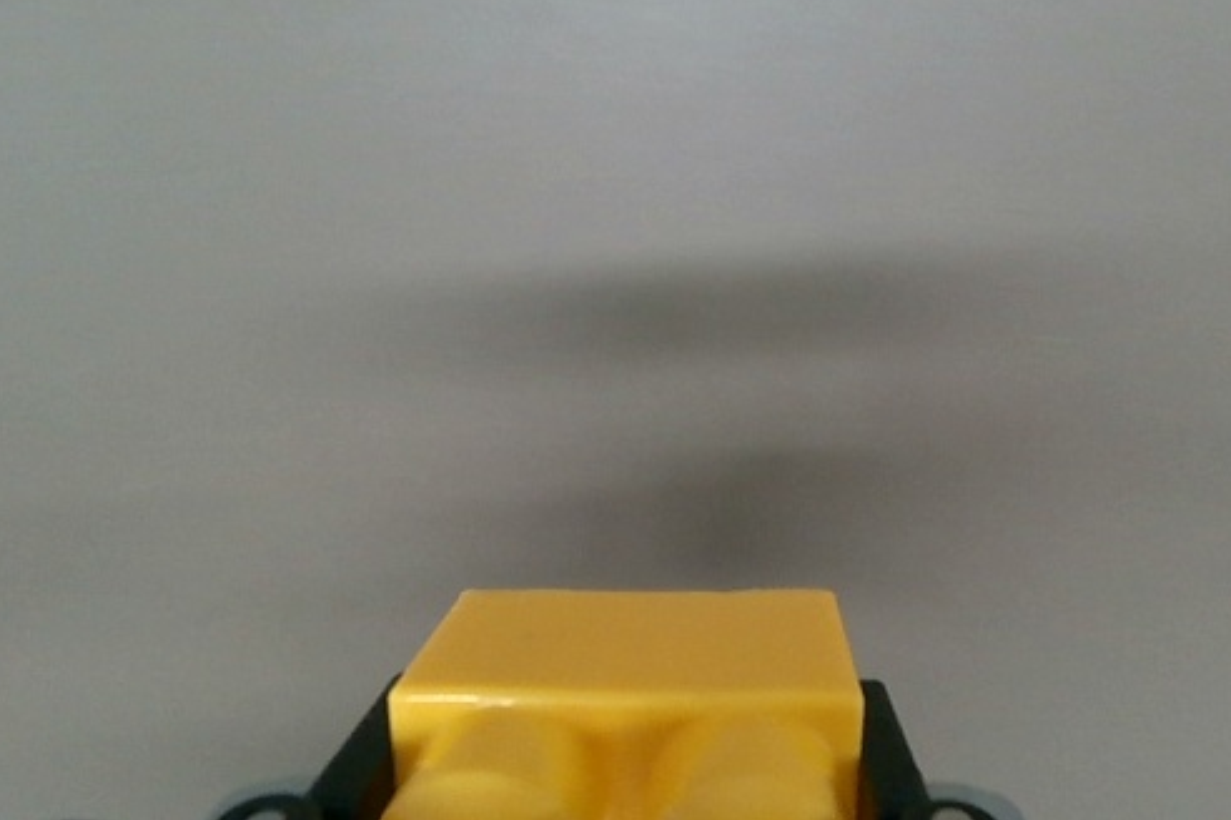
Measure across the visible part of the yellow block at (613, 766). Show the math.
Real size ~ 6.4 cm
Endpoints: (397, 766), (856, 766)
Size in the image = 856 - 397 = 459 px
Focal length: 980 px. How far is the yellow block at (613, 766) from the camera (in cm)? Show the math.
Distance = focal length * real size / size in the image = 980 * 6.4 / 459 = 13.7 cm
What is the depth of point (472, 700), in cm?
13.3
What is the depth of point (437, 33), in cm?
30.5
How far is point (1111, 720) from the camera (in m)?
0.357
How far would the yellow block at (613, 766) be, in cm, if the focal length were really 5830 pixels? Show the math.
Distance = focal length * real size / size in the image = 5830 * 6.4 / 459 = 81.3 cm
